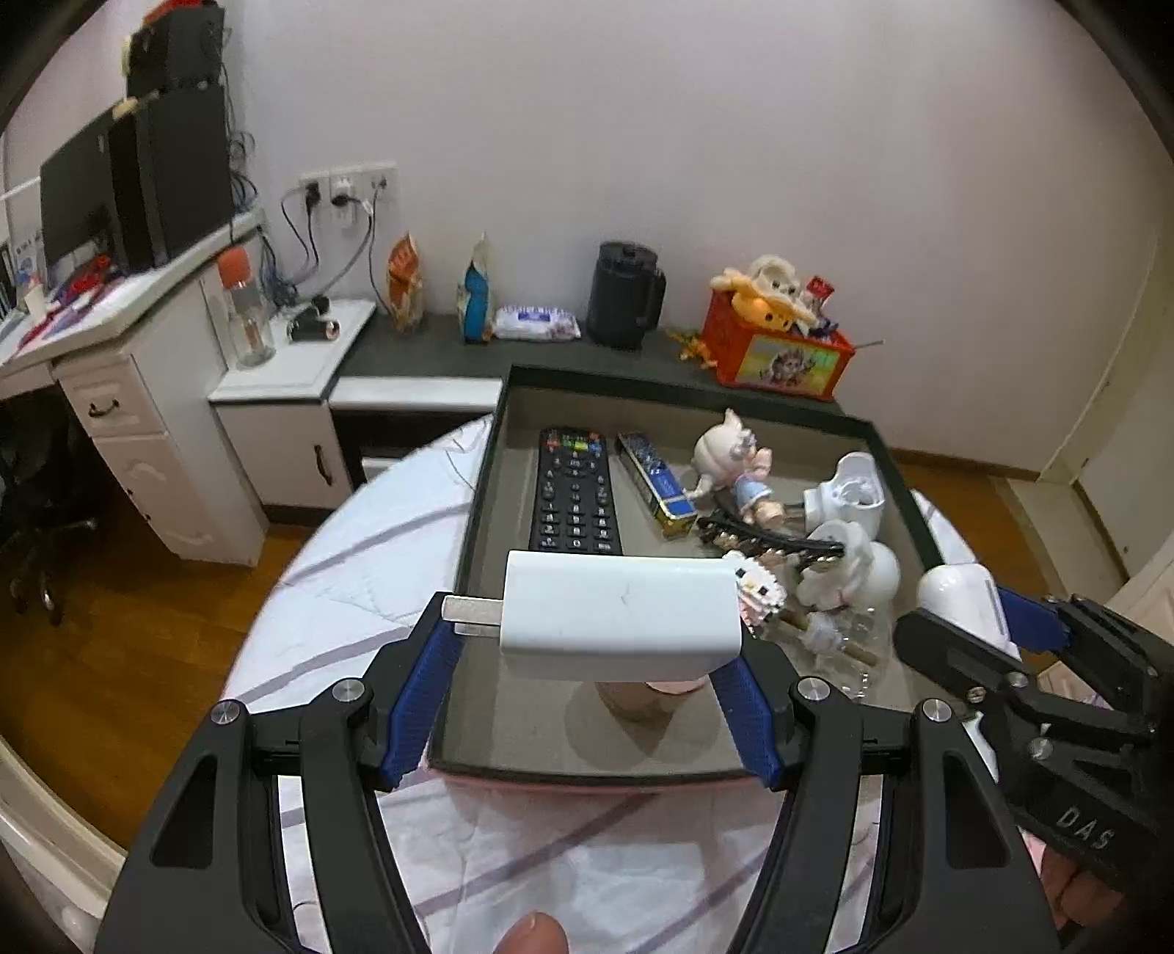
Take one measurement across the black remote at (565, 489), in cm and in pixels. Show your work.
Real size ≈ 4.0 cm
Edge pixels: (537, 488), (611, 492)
Size in pixels = √((611 - 537)² + (492 - 488)²) = 74 px
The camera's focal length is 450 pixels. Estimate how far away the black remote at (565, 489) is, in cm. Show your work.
Distance = focal length × real size / size in pixels = 450 × 4.0 / 74 = 24.3 cm
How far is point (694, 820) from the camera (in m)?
0.164
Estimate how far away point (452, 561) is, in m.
0.242
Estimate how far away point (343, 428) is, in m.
0.848
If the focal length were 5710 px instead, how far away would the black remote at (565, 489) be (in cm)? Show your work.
Distance = focal length × real size / size in pixels = 5710 × 4.0 / 74 = 308.6 cm
